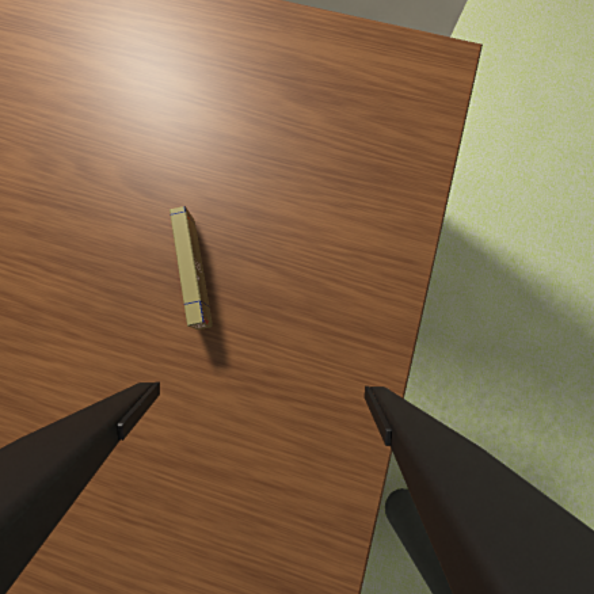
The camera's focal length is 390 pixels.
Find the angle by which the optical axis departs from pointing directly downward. 10°
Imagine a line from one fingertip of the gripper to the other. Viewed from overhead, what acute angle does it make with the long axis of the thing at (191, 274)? 77°
